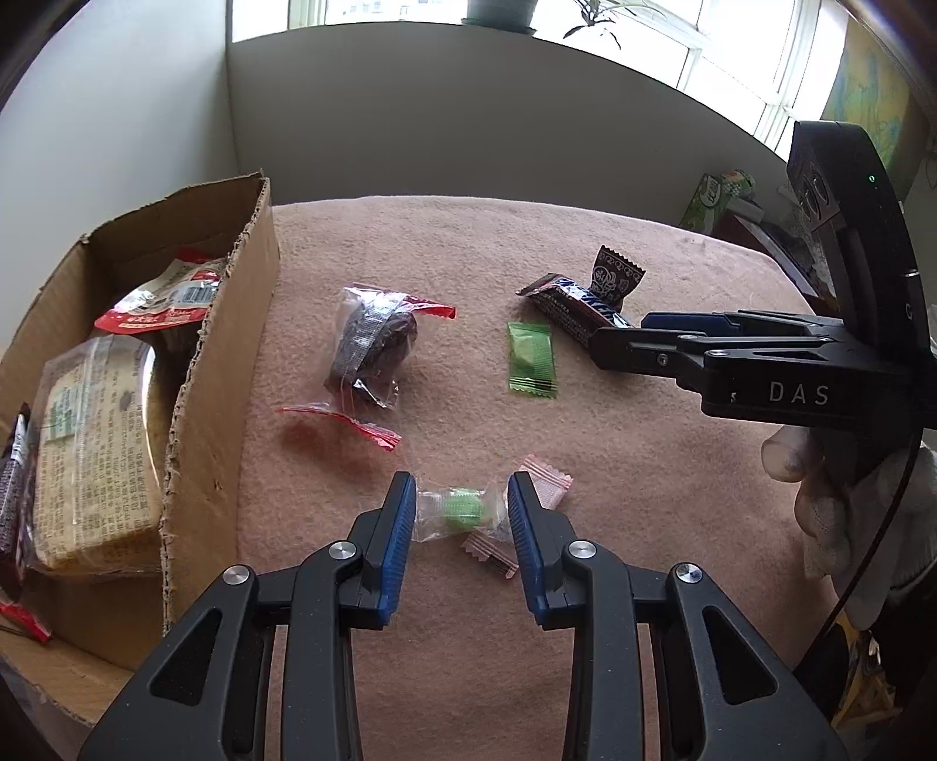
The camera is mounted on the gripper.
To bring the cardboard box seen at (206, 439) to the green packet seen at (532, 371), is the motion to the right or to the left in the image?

right

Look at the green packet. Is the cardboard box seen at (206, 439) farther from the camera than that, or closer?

closer

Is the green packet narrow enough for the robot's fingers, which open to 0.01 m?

no

